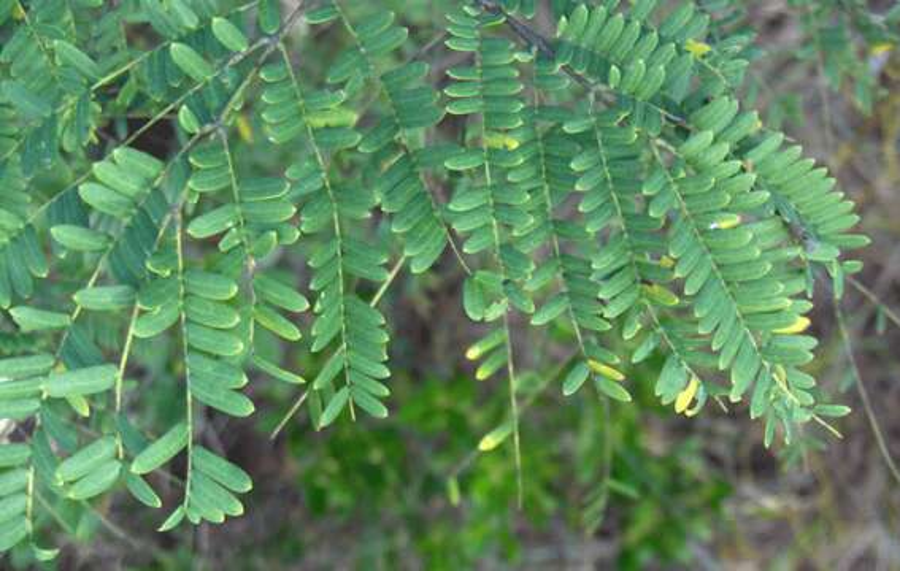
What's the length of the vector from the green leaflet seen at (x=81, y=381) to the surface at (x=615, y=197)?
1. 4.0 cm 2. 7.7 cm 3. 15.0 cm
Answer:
3
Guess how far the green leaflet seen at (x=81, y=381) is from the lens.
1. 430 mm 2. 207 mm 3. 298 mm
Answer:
1
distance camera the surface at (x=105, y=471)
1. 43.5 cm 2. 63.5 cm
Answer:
1
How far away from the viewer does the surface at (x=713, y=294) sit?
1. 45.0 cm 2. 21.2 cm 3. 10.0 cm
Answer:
1
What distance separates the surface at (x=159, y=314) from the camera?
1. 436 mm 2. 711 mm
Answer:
1
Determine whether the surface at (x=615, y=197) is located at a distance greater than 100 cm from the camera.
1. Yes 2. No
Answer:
2
